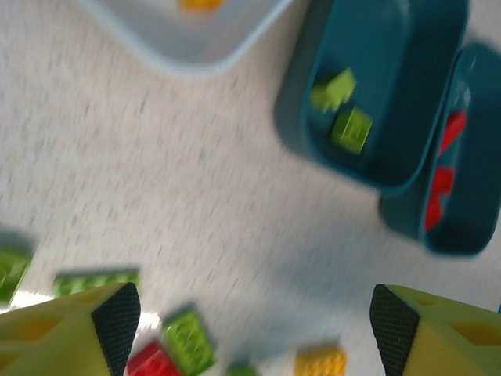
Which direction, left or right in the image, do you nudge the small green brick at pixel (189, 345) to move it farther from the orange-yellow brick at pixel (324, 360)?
Left
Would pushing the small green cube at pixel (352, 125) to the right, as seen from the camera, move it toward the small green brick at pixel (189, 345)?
No
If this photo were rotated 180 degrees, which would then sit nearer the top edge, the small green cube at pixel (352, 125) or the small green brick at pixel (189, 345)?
The small green brick
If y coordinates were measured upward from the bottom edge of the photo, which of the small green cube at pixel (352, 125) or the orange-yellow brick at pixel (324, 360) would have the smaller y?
The orange-yellow brick
